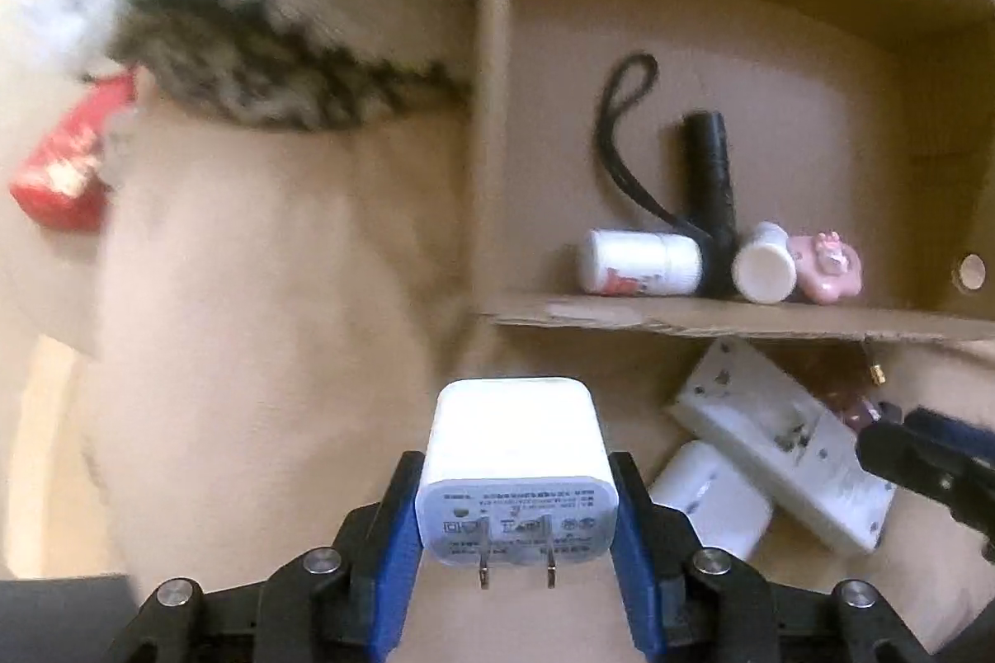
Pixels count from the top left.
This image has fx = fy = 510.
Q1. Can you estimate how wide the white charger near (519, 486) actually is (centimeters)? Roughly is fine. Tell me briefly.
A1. The span of the white charger near (519, 486) from edge to edge is 4 centimeters.

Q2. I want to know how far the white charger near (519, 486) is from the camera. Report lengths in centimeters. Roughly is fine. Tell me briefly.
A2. The estimated depth of the white charger near (519, 486) from the camera is 10 centimeters.

